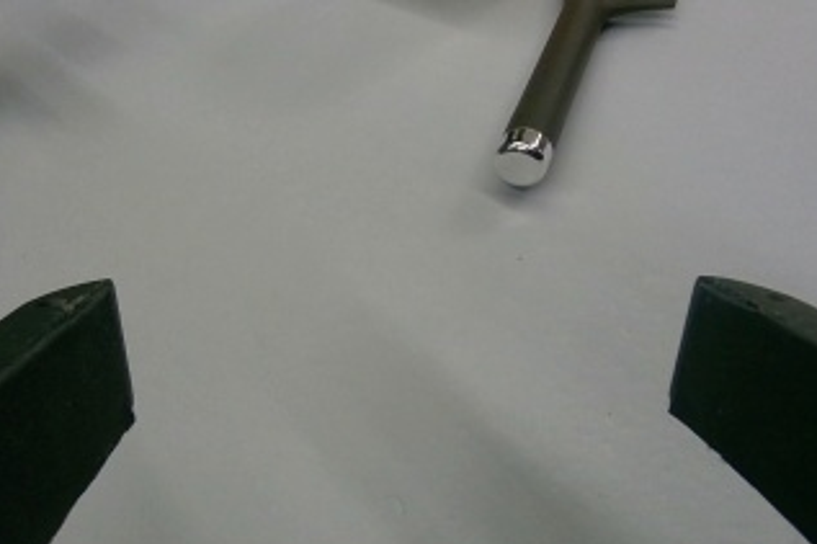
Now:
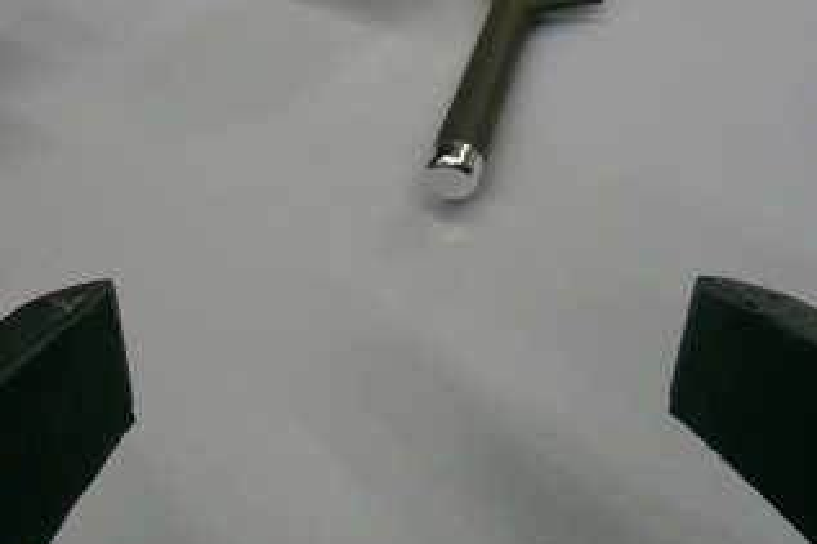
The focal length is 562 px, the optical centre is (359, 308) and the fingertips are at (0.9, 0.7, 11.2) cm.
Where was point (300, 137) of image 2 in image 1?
[368, 122]
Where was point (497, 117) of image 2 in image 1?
[568, 109]
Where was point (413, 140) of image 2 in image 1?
[481, 129]
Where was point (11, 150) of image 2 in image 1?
[84, 124]
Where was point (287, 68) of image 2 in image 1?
[357, 58]
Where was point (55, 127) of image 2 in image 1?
[127, 104]
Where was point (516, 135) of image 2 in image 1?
[585, 128]
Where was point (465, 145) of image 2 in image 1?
[537, 132]
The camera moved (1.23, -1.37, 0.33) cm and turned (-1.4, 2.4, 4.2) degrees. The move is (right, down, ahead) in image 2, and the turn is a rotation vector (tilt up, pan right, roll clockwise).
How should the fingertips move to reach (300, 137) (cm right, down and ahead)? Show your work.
Match in image 1: (368, 122)
Lens distortion: small
With the camera's turn undone = (368, 122) rotated by (1.4, -2.4, -4.2) degrees = (330, 107)
Shift in x = 330 - 300 = 30 px
Pixels from centre = 330 - 359 = -29 px
Depth = (focal length × move right - pixels from centre × move ahead) / shift = (562 × 1.23 - (-29) × 0.33) / 30 = (691.26 - (-9.57)) / 30 = 700.83 / 30 = 23.4 cm
Right of the camera = (x - centre x) × depth / focal length = (300 - 359) × 23.4 / 562 = -2.5 cm
Down from the camera = (y - centre y) × depth / focal length = (137 - 308) × 23.4 / 562 = -7.1 cm
From the fingertips = (right, down, depth) - fingertips = (-2.5, -7.1, 23.4) - (0.9, 0.7, 11.2) = (-3.4, -7.8, 12.2) cm
Is that point where the fingertips would close? no
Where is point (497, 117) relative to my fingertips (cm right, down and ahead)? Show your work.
Match in image 1: (568, 109)
Lens distortion: small
With the camera's turn undone = (568, 109) rotated by (1.4, -2.4, -4.2) degrees = (528, 82)
Shift in y = 82 - 117 = -35 px
Pixels from centre = 82 - 308 = -226 px
Depth = (focal length × move down - pixels from centre × move ahead) / shift = (562 × (-1.37) - (-226) × 0.33) / (-35) = (-769.94 - (-74.58)) / (-35) = -695.36 / (-35) = 19.9 cm
Right of the camera = (x - centre x) × depth / focal length = (497 - 359) × 19.9 / 562 = 4.9 cm
Down from the camera = (y - centre y) × depth / focal length = (117 - 308) × 19.9 / 562 = -6.8 cm
From the fingertips = (right, down, depth) - fingertips = (4.9, -6.8, 19.9) - (0.9, 0.7, 11.2) = (4.0, -7.5, 8.7) cm
Is that point where the fingertips would close? no
